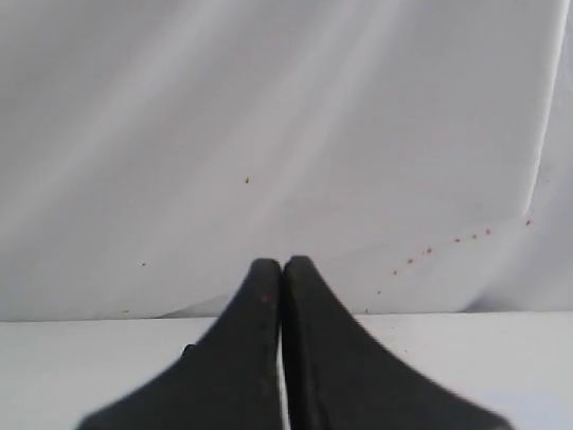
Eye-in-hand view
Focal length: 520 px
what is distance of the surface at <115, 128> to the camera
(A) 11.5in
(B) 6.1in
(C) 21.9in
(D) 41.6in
C
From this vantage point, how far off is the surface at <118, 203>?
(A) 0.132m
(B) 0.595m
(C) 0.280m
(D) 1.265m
B
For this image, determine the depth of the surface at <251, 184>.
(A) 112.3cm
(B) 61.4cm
B
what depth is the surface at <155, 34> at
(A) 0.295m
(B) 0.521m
B
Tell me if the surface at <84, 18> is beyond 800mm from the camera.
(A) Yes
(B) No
B
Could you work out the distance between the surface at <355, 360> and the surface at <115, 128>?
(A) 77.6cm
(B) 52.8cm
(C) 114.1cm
B
